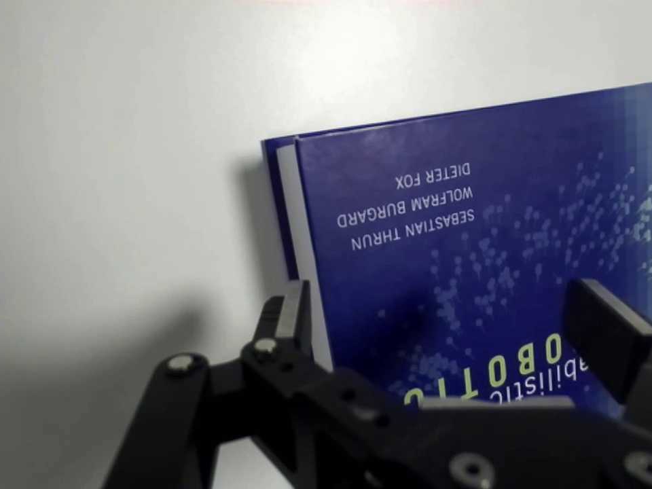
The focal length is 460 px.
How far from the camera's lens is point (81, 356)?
18.2 cm

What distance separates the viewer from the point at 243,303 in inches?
7.92

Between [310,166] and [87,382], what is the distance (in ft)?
0.392

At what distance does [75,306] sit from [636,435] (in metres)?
0.179

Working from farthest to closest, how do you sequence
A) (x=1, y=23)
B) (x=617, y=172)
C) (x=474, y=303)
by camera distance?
(x=617, y=172)
(x=474, y=303)
(x=1, y=23)

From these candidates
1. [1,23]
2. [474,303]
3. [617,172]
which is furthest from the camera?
[617,172]

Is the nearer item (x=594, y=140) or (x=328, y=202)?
(x=328, y=202)

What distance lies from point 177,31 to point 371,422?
161mm

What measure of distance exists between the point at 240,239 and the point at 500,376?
0.443 feet

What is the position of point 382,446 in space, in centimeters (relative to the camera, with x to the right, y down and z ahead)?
(0.9, 3.3, 7.6)

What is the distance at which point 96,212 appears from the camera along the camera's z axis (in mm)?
177

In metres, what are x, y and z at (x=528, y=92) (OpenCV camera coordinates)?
(0.105, -0.079, 0.238)

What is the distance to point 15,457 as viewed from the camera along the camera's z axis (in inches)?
7.00

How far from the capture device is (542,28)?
0.236m

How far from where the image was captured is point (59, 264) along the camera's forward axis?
0.576 ft

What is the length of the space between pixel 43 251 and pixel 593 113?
239 mm

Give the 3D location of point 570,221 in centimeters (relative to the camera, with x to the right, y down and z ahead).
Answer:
(11.6, -1.1, 21.6)

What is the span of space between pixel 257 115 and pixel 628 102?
17.7 centimetres

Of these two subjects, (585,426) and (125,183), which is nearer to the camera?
(585,426)

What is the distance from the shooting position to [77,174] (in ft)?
0.570

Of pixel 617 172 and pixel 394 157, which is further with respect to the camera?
pixel 617 172

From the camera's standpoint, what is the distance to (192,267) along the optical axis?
0.192 meters

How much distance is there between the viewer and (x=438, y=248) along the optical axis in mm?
191
